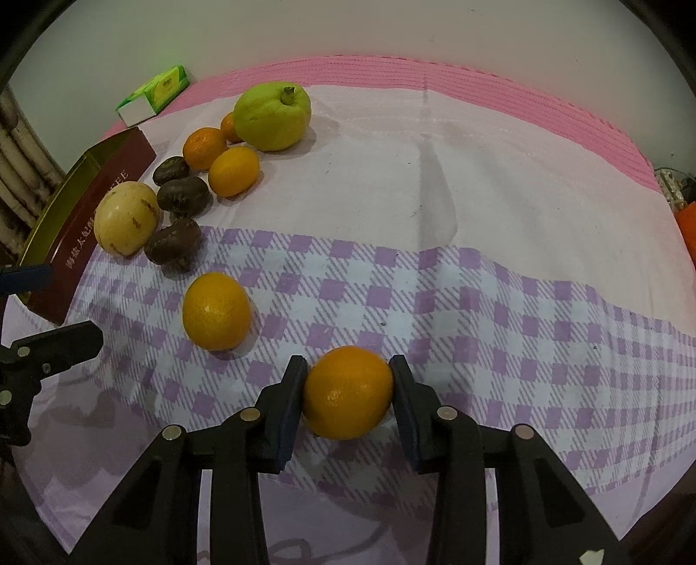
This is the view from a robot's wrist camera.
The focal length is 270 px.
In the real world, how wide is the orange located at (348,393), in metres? Around 0.034 metres across.
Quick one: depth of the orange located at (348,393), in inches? Roughly 3.5 inches from the viewpoint.
